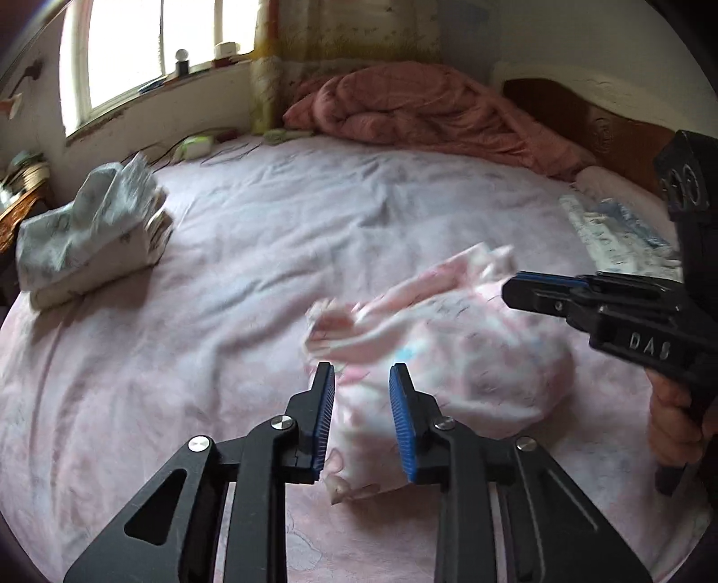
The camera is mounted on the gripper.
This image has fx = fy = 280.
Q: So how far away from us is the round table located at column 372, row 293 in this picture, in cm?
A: No round table in view, so I can't say.
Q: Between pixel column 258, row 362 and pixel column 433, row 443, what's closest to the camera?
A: pixel column 433, row 443
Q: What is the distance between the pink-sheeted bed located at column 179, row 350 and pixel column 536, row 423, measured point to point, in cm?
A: about 30 centimeters
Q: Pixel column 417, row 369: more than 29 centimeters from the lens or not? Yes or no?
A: no
